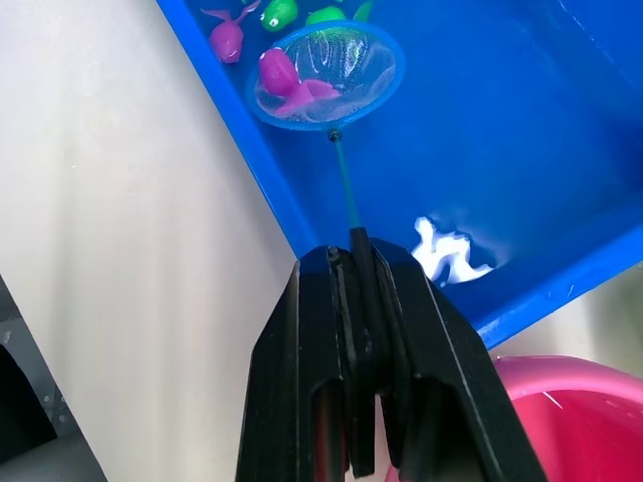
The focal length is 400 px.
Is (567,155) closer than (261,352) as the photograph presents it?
No

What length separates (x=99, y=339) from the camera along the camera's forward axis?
0.678ft

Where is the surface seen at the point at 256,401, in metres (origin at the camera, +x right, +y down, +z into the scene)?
(-0.010, 0.024, 0.058)

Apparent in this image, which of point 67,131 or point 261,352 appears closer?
point 261,352

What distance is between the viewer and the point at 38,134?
23.7cm

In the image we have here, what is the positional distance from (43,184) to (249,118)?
0.480ft

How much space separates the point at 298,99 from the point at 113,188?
0.413 ft

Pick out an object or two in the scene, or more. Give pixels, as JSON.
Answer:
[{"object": "net", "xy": [328, 75]}]

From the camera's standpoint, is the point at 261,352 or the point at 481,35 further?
the point at 481,35

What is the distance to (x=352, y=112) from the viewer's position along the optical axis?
6.66 inches

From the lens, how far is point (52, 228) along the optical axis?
0.222 meters

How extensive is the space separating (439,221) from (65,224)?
20.5 centimetres

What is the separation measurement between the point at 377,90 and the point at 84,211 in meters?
0.175

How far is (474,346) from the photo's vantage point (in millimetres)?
61

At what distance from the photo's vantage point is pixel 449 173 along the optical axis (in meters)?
0.196

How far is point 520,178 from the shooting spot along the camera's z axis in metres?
0.193

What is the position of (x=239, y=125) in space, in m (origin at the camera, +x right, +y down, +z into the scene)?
(-0.035, -0.048, 0.167)

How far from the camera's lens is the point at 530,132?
19.8cm
